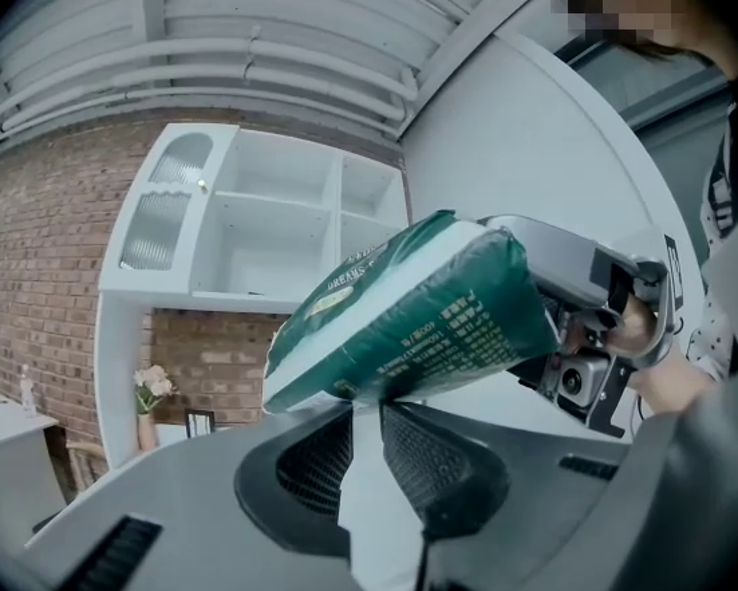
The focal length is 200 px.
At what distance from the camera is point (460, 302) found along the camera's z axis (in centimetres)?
7.2

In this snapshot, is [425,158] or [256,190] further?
[425,158]

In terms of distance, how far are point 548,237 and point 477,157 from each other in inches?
43.44

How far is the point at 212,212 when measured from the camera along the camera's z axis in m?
0.512

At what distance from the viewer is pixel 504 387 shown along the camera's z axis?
673 millimetres

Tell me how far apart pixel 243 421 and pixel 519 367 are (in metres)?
0.899

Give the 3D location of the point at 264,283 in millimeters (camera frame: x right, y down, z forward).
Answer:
(-405, -49, 734)

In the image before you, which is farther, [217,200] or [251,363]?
[251,363]

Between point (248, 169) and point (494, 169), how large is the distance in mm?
1106

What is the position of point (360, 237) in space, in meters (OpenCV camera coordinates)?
(-0.034, -0.243, 0.832)

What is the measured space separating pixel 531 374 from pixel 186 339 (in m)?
0.961

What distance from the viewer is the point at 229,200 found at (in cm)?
53.5

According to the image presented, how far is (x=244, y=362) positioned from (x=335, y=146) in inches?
52.73

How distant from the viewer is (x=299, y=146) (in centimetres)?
68.9

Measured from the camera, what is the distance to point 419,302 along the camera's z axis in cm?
7.9

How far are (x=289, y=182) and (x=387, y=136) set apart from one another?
1045mm

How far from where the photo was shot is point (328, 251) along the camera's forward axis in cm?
66.5

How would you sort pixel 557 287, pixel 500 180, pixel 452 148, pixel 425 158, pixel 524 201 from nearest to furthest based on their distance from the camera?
1. pixel 557 287
2. pixel 524 201
3. pixel 500 180
4. pixel 452 148
5. pixel 425 158

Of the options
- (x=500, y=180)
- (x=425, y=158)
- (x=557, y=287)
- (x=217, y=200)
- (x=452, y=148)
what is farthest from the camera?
(x=425, y=158)

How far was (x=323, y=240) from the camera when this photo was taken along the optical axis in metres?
0.754

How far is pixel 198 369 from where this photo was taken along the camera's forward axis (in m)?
0.606

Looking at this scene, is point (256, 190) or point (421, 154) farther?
point (421, 154)

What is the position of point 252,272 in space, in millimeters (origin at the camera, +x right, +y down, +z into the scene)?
(-452, -92, 721)
